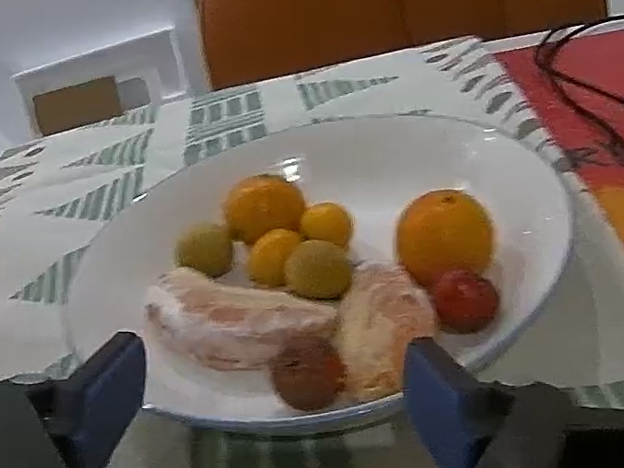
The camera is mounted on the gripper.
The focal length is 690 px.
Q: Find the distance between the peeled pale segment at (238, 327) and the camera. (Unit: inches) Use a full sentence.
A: From the viewpoint of this photo, the peeled pale segment at (238, 327) is 9.8 inches away.
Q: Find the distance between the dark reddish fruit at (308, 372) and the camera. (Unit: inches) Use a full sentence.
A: From the viewpoint of this photo, the dark reddish fruit at (308, 372) is 8.6 inches away.
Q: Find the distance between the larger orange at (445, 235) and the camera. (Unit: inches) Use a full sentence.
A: From the viewpoint of this photo, the larger orange at (445, 235) is 9.9 inches away.
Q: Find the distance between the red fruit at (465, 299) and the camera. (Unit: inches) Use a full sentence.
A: From the viewpoint of this photo, the red fruit at (465, 299) is 9.1 inches away.
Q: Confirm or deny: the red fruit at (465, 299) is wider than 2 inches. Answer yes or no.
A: no
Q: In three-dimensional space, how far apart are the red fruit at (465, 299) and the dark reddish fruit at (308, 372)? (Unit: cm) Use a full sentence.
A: The real-world distance between the red fruit at (465, 299) and the dark reddish fruit at (308, 372) is approximately 6.0 centimeters.
